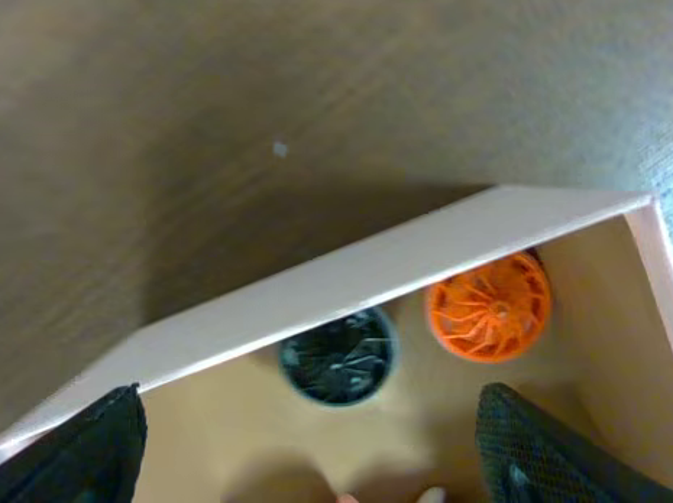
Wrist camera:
(1) What's the distance between the gripper's fingertips and the orange toy located at (491, 307)? Use cm.
Solution: Estimated at 12.4 centimetres.
(2) If we only count the gripper's forward direction, how far is the black toy located at (339, 353) from the fingertips? Use cm.
Solution: Approximately 8.9 centimetres.
(3) How far left or right should I steer the arm to line up with the black toy located at (339, 353)? Use cm.
Solution: Roughly 1.1 centimetres right.
